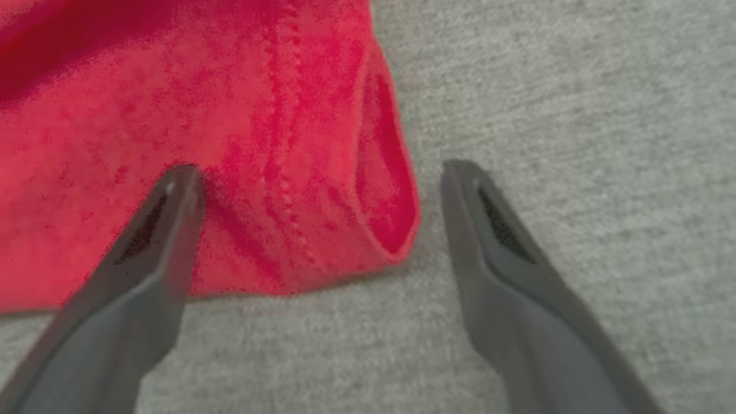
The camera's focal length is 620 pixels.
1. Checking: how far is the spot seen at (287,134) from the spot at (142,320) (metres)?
0.037m.
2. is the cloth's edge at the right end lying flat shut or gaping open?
It's gaping open a bit, like the end of a sleeve.
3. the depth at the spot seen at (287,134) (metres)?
0.101m.
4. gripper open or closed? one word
Open
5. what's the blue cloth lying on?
cloth is red, it's on a grey fabric surface
